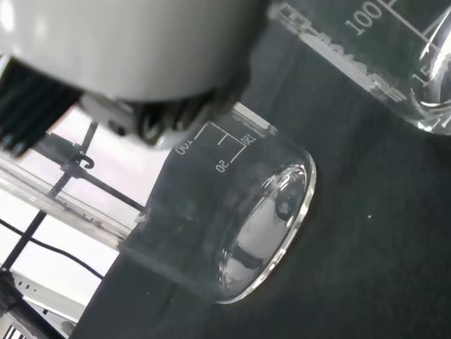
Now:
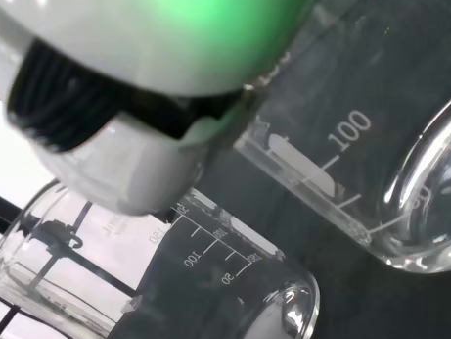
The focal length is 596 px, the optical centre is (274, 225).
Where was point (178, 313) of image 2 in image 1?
[171, 196]
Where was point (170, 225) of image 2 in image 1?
hidden
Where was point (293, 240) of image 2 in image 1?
[292, 130]
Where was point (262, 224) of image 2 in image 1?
hidden
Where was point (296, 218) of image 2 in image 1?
[295, 109]
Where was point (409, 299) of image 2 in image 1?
[404, 155]
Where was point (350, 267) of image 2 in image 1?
[347, 141]
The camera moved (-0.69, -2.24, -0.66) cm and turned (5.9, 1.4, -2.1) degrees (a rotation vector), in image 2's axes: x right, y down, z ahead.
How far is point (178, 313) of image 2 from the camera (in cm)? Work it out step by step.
Match in image 1: (171, 196)
Lens distortion: small
Without the rotation = (171, 196) rotated by (-5.9, -1.4, 2.1) degrees = (156, 253)
Parallax in y = 253 - 313 = -60 px
Pixels from centre = 253 - 225 = 28 px
Depth = (focal length * move down - pixels from centre * move ahead) / parallax = (596 * (-2.24) - 28 * (-0.66)) / (-60) = (-1335.04 - (-18.48)) / (-60) = -1316.56 / (-60) = 21.9 cm
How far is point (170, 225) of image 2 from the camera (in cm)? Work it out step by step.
Match in image 1: hidden, so can't triangulate
Depth by eye: about 20.6 cm
